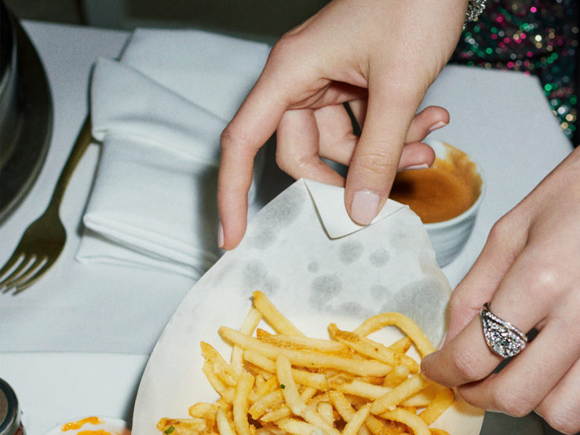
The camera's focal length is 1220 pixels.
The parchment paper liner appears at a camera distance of 24in.
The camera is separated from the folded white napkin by 27in.
